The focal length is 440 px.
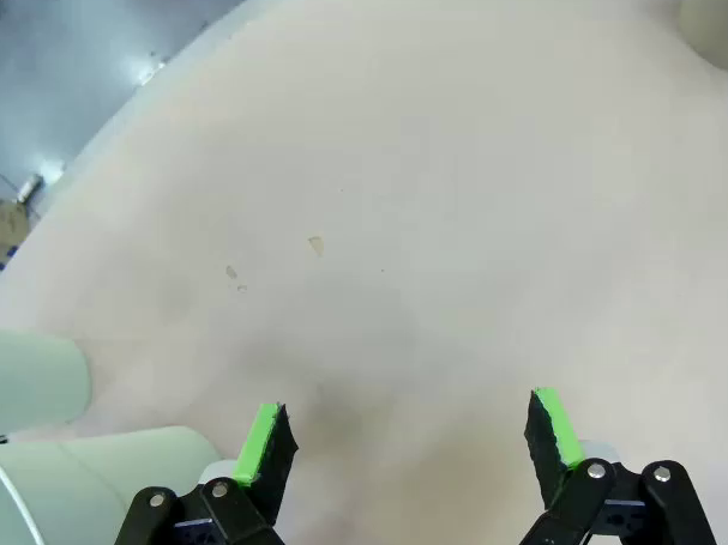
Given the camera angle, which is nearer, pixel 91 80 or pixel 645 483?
pixel 645 483

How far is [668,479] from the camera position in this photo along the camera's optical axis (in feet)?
0.239

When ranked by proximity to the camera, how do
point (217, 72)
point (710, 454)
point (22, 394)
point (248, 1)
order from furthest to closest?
point (248, 1), point (217, 72), point (22, 394), point (710, 454)

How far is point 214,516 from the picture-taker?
3.26 inches

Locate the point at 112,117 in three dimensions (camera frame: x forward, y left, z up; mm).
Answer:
(1481, 1016, 627)

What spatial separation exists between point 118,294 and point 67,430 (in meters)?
0.128

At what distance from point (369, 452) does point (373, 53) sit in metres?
0.250

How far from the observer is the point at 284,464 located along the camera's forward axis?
12.1 cm

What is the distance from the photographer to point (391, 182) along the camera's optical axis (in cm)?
25.1

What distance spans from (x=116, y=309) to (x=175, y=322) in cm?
5.7

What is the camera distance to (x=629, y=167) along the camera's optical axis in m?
0.222

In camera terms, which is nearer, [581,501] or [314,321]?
[581,501]

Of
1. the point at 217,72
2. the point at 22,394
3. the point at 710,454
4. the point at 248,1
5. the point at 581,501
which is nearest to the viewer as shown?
the point at 581,501

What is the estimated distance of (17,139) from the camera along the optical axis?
1.664 m

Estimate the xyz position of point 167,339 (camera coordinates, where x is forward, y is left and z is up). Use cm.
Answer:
(26.9, 13.1, -4.4)

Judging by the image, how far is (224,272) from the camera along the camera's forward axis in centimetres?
26.6

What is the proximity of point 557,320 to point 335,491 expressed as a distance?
0.522 ft

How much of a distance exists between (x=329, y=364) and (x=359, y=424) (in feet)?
0.125

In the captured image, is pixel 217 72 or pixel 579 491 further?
pixel 217 72

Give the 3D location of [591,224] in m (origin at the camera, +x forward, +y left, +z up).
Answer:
(0.223, -0.129, 0.027)

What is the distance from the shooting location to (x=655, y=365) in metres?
0.204

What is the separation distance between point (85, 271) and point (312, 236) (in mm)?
192

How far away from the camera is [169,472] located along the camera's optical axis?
7.77 inches
